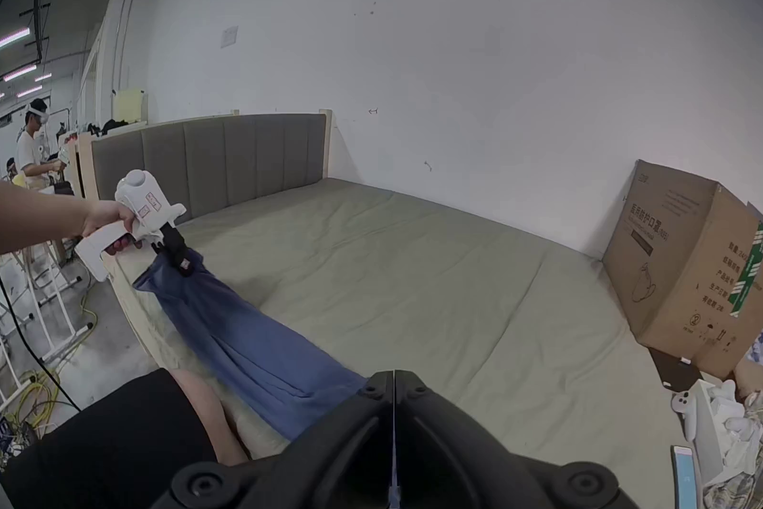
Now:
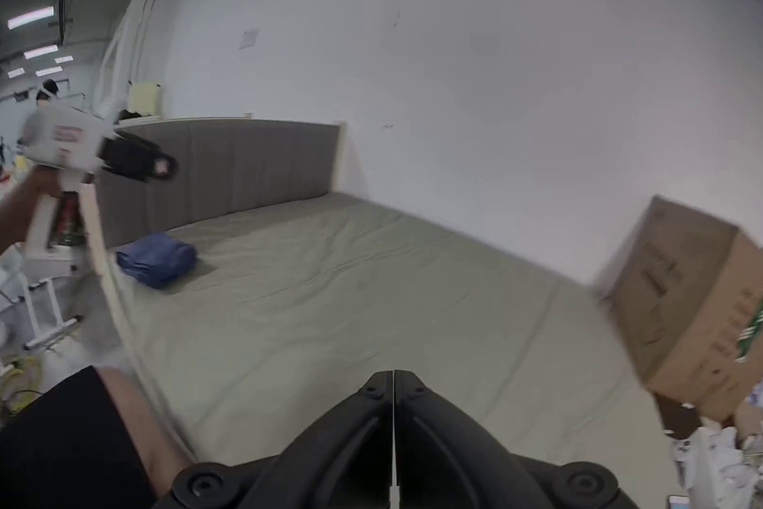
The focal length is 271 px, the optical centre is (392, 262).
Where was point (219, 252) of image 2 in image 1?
[221, 242]
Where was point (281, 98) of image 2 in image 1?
[267, 92]
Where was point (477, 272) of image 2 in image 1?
[468, 242]
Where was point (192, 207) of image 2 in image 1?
[191, 204]
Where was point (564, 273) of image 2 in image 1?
[555, 240]
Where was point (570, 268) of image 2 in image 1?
[561, 234]
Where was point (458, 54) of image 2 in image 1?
[436, 35]
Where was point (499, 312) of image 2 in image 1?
[490, 277]
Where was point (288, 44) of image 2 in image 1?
[269, 39]
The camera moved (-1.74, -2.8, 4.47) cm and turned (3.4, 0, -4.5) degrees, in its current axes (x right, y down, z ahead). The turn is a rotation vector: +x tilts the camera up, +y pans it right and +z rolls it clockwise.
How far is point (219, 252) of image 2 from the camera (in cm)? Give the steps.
Match in image 1: (221, 242)
Lens distortion: too large to triangulate
Depth ≈ 65.7 cm
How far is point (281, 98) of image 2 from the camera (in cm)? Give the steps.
Match in image 1: (267, 92)
Lens distortion: too large to triangulate
Depth ≈ 143.1 cm
